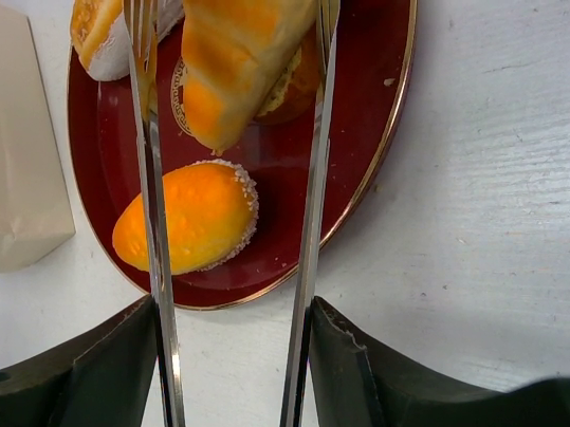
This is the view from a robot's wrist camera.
Q1. Is the fingertip distance to the gold emblem at 173,90 shorter than 0.4m?
A1. yes

Q2. Determine if the end effector, advanced 0.055m along its pointing direction, would still be short of the bun at 209,196.
A2. yes

Q3. Estimate how much forward motion is left before the fingertips come level with the red plate at 375,39. In metres, please.
A3. 0.130

Q4. Is the bun at 209,196 found on the right side of the jaws from the camera's view?
A4. no

